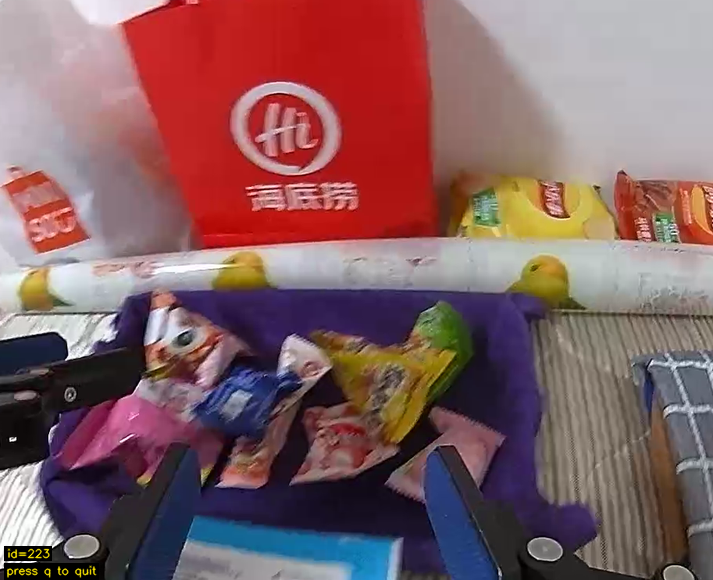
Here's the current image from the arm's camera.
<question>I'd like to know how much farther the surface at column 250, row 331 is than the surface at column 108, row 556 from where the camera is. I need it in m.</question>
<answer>0.337 m.</answer>
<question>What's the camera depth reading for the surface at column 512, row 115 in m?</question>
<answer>0.453 m.</answer>
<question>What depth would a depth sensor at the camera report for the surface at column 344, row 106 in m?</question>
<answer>0.342 m.</answer>
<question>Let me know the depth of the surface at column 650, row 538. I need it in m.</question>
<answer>0.243 m.</answer>
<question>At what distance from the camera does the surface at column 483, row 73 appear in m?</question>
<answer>0.428 m.</answer>
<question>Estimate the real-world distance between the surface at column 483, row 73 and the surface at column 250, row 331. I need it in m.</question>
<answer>0.331 m.</answer>
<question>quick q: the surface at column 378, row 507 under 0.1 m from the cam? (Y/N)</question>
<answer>N.</answer>
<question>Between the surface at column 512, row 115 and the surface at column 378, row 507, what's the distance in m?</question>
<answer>0.389 m.</answer>
